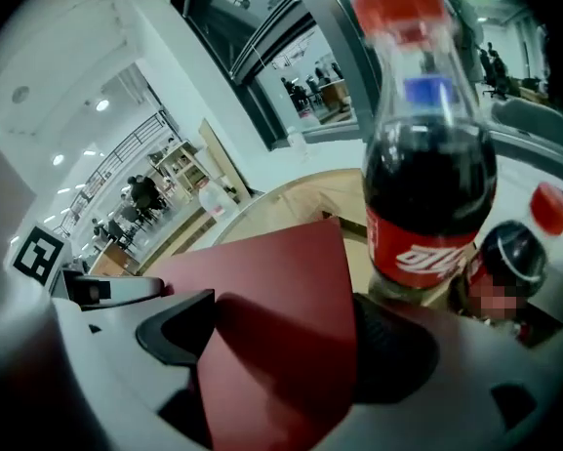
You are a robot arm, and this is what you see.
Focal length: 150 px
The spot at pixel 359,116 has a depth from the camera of 48.6 cm.
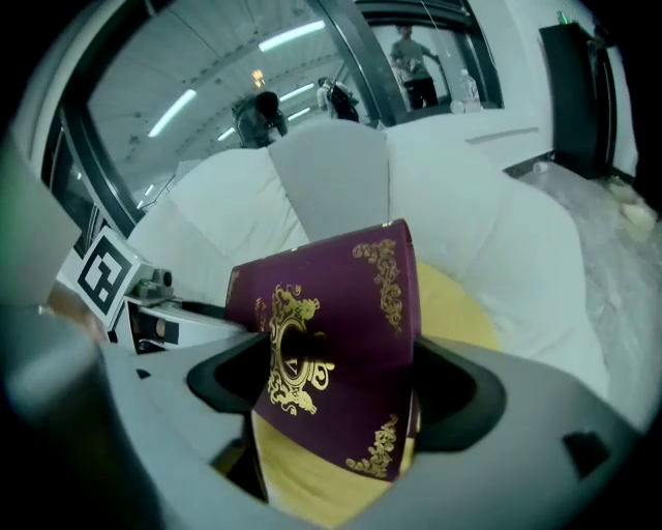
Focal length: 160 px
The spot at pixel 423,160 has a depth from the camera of 21.9 cm.
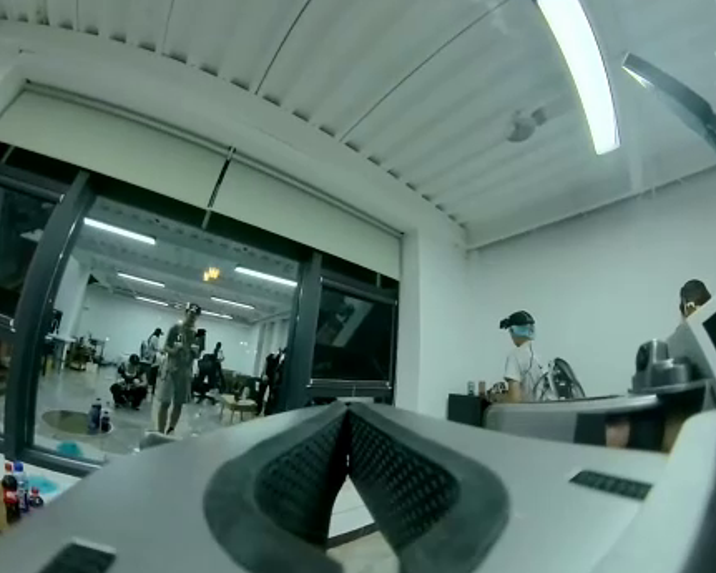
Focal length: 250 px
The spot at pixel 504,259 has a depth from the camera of 266.2 cm.
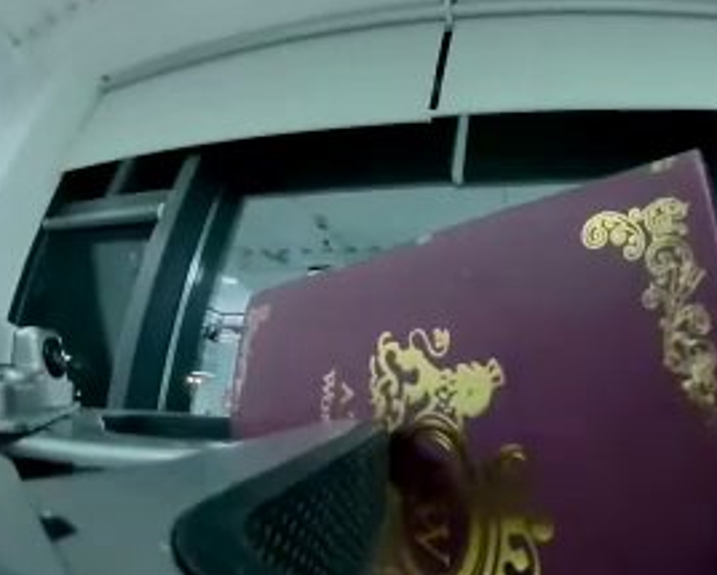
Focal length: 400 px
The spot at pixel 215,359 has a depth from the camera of 148.2 cm.
